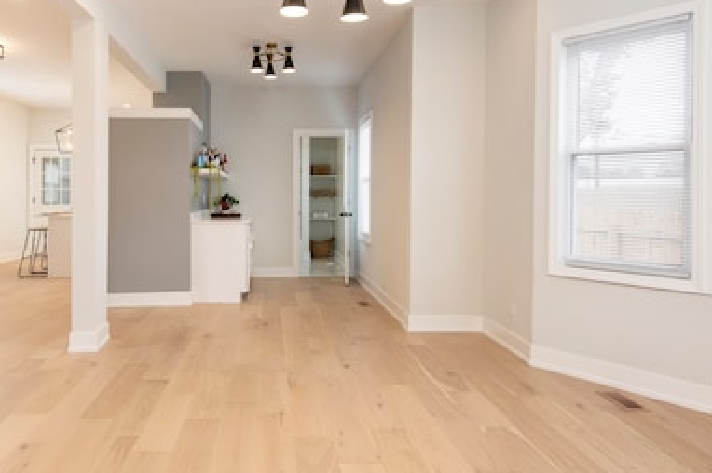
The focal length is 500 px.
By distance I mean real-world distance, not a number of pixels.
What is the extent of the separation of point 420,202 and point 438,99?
947 mm

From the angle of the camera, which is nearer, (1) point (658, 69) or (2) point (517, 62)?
(1) point (658, 69)

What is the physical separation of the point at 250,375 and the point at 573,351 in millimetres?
2218

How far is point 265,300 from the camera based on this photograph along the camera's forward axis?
5935 millimetres

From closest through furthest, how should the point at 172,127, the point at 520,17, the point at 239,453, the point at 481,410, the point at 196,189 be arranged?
the point at 239,453
the point at 481,410
the point at 520,17
the point at 172,127
the point at 196,189

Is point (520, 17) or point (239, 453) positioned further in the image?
point (520, 17)

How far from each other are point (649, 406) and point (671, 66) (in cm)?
205

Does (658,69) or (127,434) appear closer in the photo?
(127,434)

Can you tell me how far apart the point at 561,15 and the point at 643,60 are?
61 cm

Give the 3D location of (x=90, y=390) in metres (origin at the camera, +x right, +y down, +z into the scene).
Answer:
(-1.67, 0.96, 2.99)

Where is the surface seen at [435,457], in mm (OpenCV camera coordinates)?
(331, 1007, 2542)

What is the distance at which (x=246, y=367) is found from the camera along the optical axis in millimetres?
3608

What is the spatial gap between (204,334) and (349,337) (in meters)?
1.28

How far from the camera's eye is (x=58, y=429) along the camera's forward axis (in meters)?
2.47

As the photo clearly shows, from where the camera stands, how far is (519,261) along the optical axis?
422 centimetres

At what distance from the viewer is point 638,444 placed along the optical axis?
9.43 ft

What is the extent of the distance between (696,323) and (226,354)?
9.90 feet

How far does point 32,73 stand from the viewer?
624cm

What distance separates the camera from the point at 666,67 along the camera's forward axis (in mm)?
3426

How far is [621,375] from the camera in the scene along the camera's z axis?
367cm

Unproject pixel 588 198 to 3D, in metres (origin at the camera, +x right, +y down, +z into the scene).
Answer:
(1.55, -0.29, 3.81)

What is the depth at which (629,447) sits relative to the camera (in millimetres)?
2825

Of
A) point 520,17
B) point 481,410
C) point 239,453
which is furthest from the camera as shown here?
point 520,17
